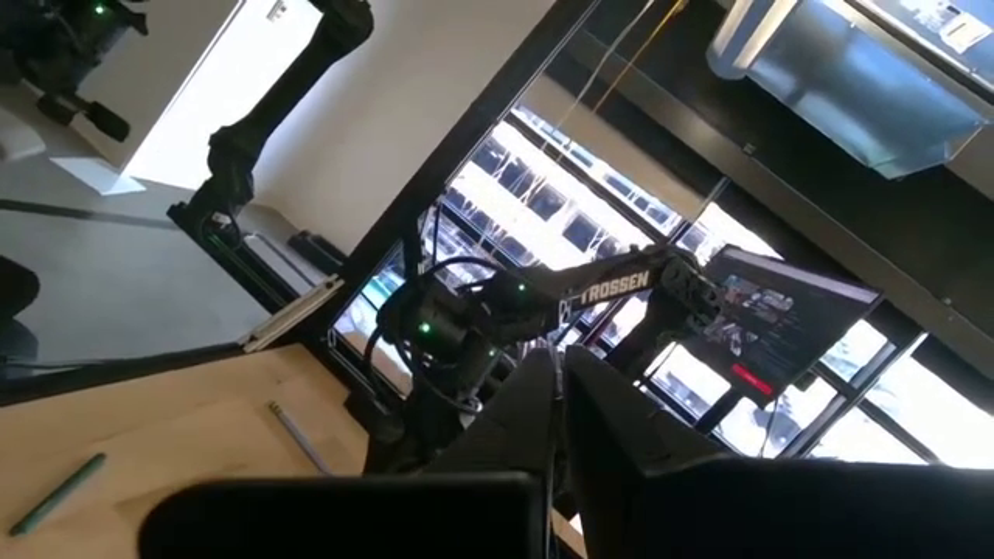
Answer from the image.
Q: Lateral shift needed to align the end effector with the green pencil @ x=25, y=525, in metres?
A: That's 0.294 m left.
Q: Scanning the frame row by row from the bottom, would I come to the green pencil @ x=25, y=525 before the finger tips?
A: Yes.
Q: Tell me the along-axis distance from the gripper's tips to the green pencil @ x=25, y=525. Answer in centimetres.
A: Approx. 13.0 cm.
